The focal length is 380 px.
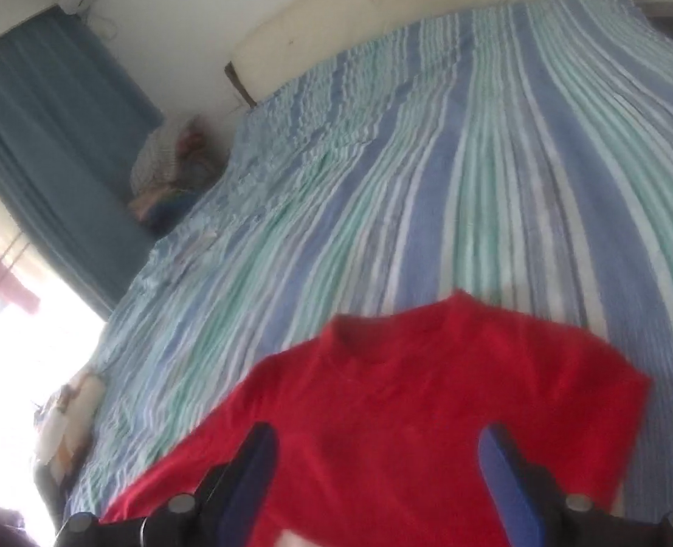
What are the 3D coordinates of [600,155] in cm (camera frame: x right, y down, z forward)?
(30.2, -15.4, 34.7)

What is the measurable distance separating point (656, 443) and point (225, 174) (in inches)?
67.00

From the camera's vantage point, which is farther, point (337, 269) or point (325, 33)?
point (325, 33)

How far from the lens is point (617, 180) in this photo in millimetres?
304

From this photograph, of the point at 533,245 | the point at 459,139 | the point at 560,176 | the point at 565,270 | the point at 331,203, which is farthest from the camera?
the point at 331,203

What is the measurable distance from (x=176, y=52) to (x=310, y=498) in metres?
2.385

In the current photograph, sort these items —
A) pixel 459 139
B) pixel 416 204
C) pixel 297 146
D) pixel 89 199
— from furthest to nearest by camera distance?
pixel 89 199, pixel 297 146, pixel 459 139, pixel 416 204

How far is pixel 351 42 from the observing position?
1.313 meters

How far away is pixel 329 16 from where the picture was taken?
1288mm

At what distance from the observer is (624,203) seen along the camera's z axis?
0.280m

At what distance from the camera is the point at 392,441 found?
0.843 ft

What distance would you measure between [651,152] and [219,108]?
220.1 centimetres

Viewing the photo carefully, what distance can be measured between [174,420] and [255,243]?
1.275 feet

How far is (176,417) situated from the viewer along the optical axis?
48.3 cm

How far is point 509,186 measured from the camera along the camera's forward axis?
1.301ft

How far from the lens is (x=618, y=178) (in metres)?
0.305

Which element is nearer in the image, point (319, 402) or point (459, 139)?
point (319, 402)

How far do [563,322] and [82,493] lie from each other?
822 mm

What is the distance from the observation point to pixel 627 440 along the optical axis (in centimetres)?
15.6

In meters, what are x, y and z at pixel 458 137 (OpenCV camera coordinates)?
(0.204, -0.245, 0.601)

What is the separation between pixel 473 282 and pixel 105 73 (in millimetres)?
2725

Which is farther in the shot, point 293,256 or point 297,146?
point 297,146

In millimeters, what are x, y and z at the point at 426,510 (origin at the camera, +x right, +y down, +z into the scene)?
(56, 152, 201)
